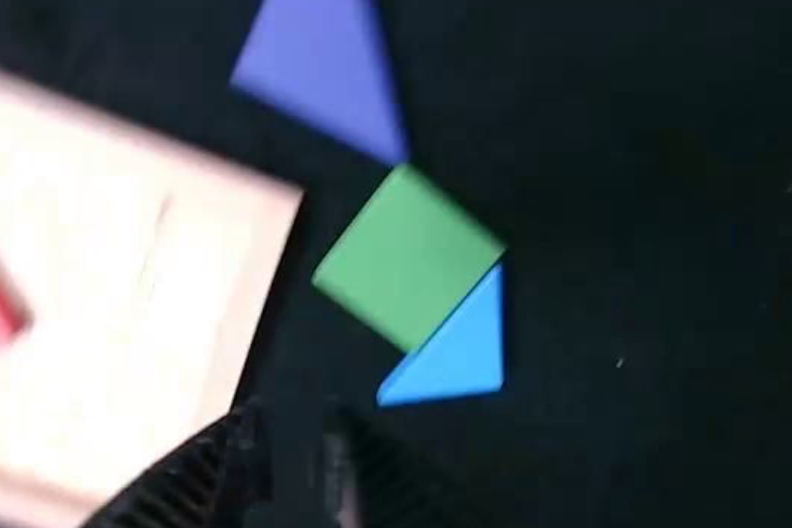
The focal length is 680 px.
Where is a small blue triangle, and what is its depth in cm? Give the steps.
Position in the image: (455, 353)
Opposite edges: (436, 329), (499, 389)
Span in the image = sqrt((499 - 436)^2 + (389 - 329)^2) = 87 px
True span ≈ 2.6 cm
Distance from the camera = focal length * true span / span in the image = 680 * 2.6 / 87 = 20.3 cm
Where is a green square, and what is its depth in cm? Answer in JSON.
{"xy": [407, 257], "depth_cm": 18.4}
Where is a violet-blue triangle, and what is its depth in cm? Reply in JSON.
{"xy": [320, 59], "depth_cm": 17.2}
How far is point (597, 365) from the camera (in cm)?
19.9
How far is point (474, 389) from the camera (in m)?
0.197
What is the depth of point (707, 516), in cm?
21.5
